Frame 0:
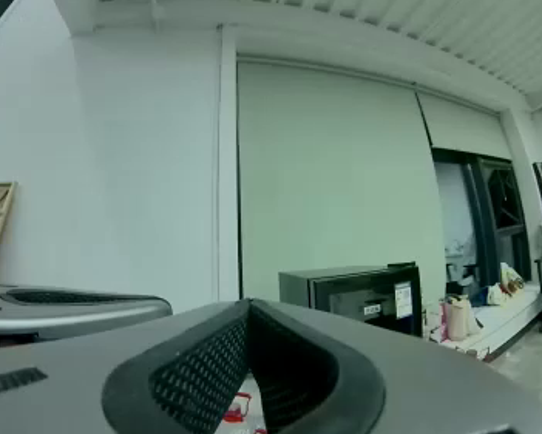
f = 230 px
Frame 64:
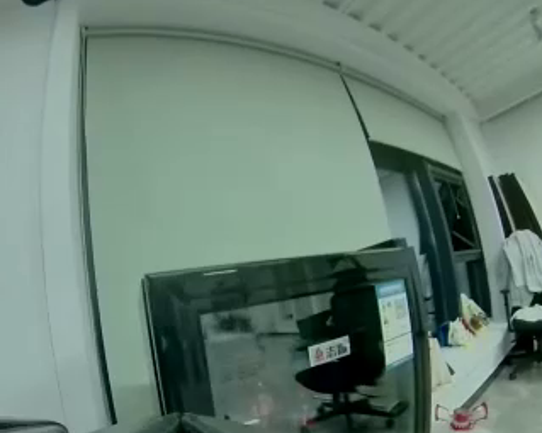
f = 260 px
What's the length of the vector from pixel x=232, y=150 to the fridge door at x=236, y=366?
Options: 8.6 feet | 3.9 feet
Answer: 3.9 feet
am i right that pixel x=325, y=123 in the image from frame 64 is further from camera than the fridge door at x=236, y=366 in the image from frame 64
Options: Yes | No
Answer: Yes
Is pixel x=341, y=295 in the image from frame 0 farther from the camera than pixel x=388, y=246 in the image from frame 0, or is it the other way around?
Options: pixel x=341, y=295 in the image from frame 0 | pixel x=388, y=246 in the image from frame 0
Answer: pixel x=388, y=246 in the image from frame 0
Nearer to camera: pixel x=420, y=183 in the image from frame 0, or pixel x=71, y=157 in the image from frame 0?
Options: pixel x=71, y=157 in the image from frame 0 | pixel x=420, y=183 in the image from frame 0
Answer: pixel x=71, y=157 in the image from frame 0
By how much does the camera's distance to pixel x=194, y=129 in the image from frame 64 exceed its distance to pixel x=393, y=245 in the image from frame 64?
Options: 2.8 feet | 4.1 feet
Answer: 2.8 feet
